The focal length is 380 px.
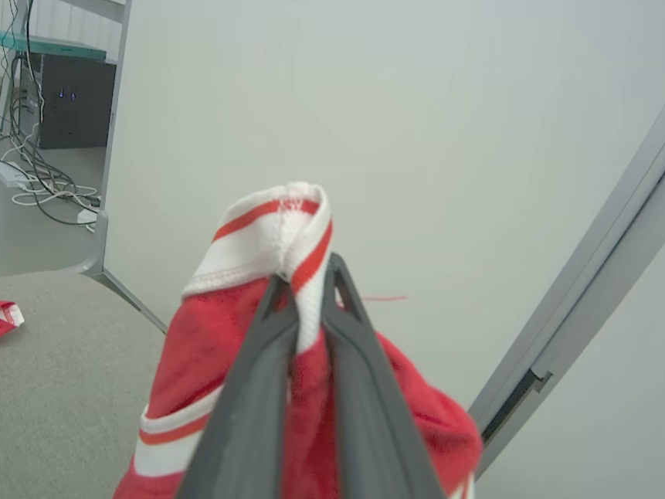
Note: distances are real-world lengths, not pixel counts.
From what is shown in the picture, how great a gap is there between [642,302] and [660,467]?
0.680 feet

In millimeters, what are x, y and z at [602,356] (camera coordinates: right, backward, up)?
(337, -481, -134)

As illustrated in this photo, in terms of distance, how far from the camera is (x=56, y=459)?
0.339 metres

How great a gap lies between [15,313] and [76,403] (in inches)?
6.71

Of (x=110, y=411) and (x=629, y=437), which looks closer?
(x=110, y=411)

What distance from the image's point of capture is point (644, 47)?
422 mm

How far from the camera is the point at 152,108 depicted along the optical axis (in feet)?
2.695

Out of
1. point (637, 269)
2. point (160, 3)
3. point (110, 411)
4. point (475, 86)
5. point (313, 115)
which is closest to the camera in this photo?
point (110, 411)

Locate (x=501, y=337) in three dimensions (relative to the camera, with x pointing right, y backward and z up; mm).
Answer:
(235, -536, -122)

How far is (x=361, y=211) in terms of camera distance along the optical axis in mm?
612

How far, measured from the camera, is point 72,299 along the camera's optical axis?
1.808ft

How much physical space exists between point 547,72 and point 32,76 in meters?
2.003

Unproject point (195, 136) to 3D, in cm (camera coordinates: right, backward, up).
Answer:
(-28.8, -77.1, 23.8)

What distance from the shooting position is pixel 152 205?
34.12 inches

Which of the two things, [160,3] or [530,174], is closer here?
[530,174]

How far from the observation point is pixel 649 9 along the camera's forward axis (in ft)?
1.361

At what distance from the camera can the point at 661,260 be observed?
440 millimetres

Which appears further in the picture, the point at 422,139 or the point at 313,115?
the point at 313,115

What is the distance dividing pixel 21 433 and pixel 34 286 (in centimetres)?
27.6

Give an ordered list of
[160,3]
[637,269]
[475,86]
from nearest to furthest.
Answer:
[637,269] < [475,86] < [160,3]

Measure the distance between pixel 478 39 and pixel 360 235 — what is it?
319mm

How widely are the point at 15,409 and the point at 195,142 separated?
56.7 centimetres

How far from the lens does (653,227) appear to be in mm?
440
